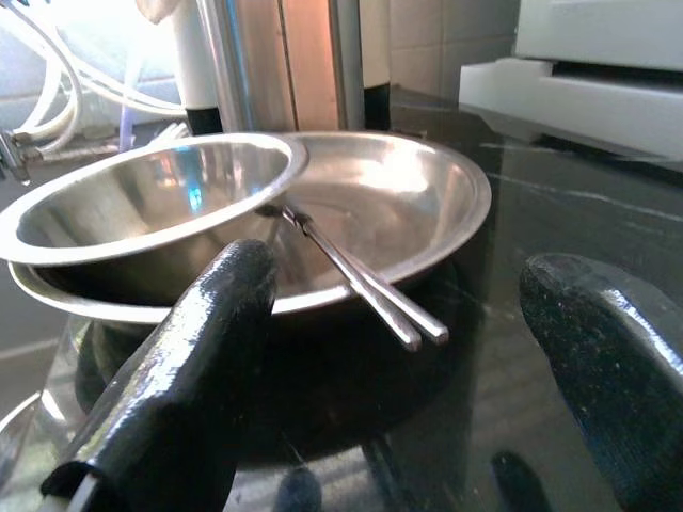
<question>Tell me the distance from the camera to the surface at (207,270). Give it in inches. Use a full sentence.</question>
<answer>The surface at (207,270) has a depth from the camera of 3.2 inches.</answer>
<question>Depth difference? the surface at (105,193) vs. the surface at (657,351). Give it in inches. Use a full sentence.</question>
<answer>Along the viewing axis, the surface at (105,193) lies beyond the surface at (657,351) by 5.2 inches.</answer>
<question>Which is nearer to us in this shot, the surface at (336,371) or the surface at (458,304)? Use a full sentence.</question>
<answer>When the surface at (336,371) and the surface at (458,304) are compared by distance to the camera, the closer is the surface at (336,371).</answer>
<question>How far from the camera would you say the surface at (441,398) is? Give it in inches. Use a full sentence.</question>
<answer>The camera is separated from the surface at (441,398) by 4.9 inches.</answer>
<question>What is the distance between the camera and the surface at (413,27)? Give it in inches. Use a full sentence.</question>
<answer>The depth of the surface at (413,27) is 23.7 inches.</answer>
